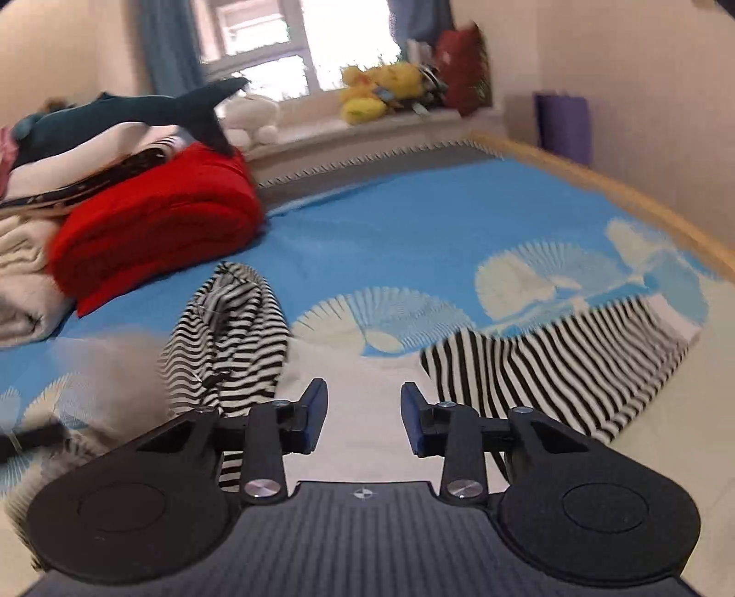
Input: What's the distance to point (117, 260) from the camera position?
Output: about 65.2 cm
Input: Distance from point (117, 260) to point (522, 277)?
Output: about 85.5 cm
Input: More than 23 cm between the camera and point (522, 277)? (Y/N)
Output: Y
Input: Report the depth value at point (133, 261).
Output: about 67.4 cm
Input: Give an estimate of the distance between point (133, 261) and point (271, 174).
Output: about 61.8 cm
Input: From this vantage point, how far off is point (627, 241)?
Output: about 50.4 cm
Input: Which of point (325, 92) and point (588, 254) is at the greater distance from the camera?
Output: point (325, 92)
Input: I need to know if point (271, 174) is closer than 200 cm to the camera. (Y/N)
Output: Y
